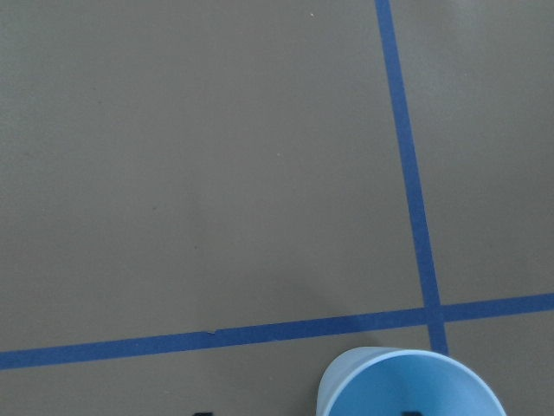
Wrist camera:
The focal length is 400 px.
Question: Please report the distance between the lens and pixel <404, 142>.
Answer: About 264mm.

Question: Find the distance between pixel <258, 204> and the camera.
Answer: About 256mm.

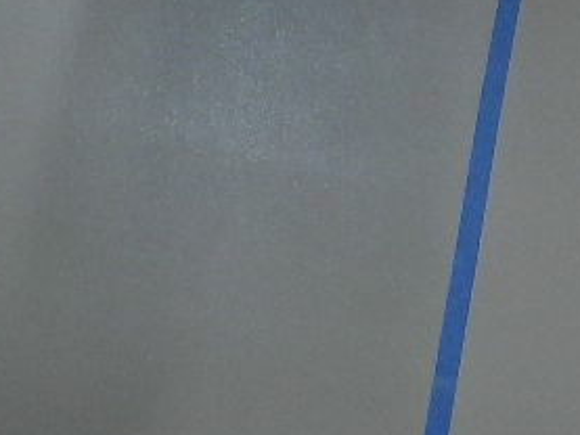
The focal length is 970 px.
Question: Please report the distance between the lens and pixel <32, 124>.
Answer: About 419mm.

Question: Find the distance between pixel <331, 423> and the camera.
Answer: About 406mm.

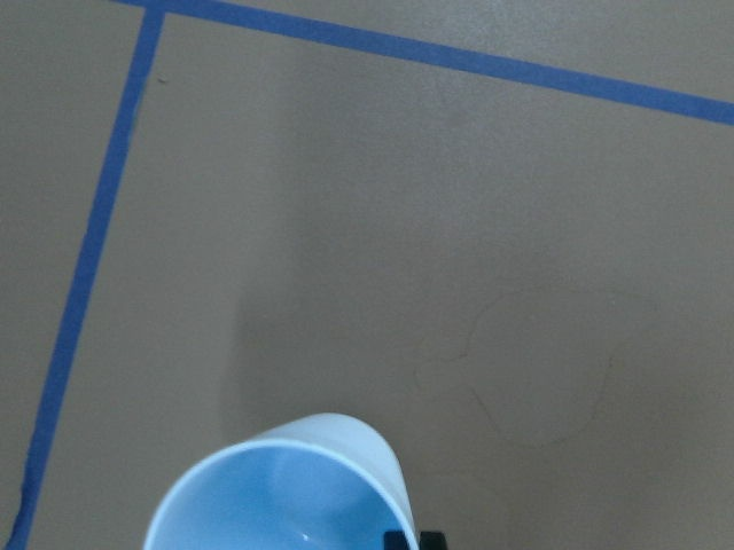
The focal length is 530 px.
Question: Please report the distance between the lens and pixel <390, 334>.
Answer: About 234mm.

Question: Find the distance between pixel <390, 188> and the camera.
Answer: About 240mm.

